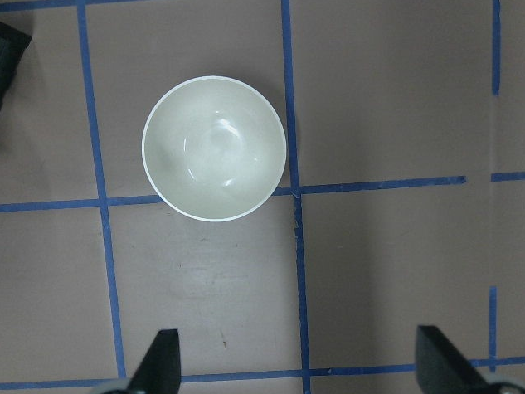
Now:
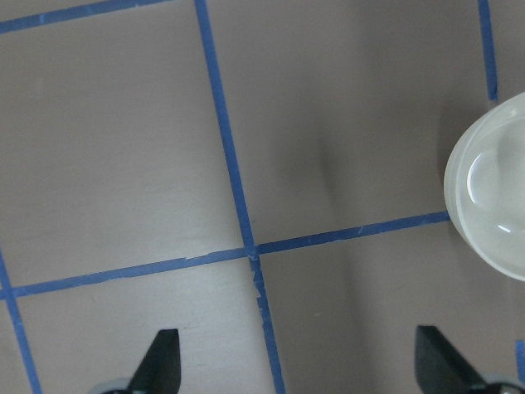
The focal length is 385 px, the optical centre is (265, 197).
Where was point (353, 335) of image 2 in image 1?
[366, 266]
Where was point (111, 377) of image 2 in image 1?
[172, 278]
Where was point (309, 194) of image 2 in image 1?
[346, 151]
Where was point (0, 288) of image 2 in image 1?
[97, 197]
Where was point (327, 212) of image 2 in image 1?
[357, 167]
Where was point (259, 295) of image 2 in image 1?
[297, 226]
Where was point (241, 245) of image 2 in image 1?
[289, 185]
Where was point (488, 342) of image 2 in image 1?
[470, 284]
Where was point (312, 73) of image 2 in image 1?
[359, 58]
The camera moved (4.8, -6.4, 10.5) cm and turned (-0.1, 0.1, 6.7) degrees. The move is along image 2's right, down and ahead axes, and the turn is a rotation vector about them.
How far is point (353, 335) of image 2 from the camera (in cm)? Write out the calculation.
Match in image 1: (366, 266)
Lens distortion: small
Corrected for the turn = (366, 266) rotated by (0.1, -0.1, -6.7) degrees = (373, 253)
Parallax in y = 253 − 335 = -82 px
Pixels from centre = 253 − 197 = 56 px
Depth = (focal length × move down − pixels from centre × move ahead) / parallax = (385 × (-6.4) − 56 × 10.5) / (-82) = (-2464 − 588) / (-82) = -3052 / (-82) = 37.2 cm
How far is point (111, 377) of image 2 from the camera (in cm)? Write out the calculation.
Match in image 1: (172, 278)
Lens distortion: small
Corrected for the turn = (172, 278) rotated by (0.1, -0.1, -6.7) degrees = (181, 288)
Parallax in y = 288 − 377 = -89 px
Pixels from centre = 288 − 197 = 91 px
Depth = (focal length × move down − pixels from centre × move ahead) / parallax = (385 × (-6.4) − 91 × 10.5) / (-89) = (-2464 − 955.5) / (-89) = -3419.5 / (-89) = 38.4 cm
